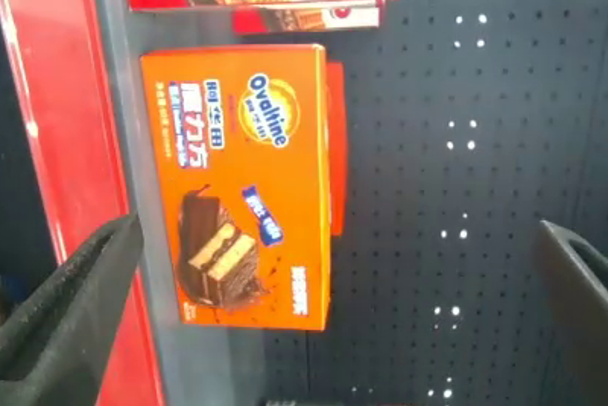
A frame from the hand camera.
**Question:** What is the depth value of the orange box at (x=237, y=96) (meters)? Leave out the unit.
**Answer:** 0.262

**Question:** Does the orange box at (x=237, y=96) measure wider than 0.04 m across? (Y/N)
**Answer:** Y

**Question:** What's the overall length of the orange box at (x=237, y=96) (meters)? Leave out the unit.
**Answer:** 0.166

